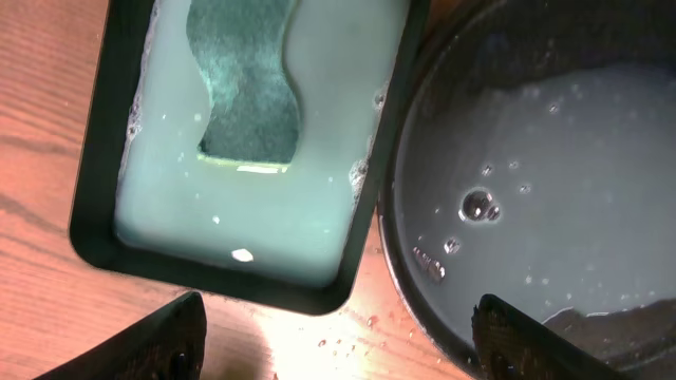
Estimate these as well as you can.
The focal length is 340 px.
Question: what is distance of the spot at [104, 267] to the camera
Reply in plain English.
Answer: Approximately 228 millimeters.

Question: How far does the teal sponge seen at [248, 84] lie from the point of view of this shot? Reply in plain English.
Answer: It's about 224 millimeters away.

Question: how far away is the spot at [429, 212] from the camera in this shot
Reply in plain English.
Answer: Estimated at 269 millimeters.

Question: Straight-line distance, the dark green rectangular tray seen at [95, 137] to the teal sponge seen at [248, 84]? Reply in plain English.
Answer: approx 103 millimeters

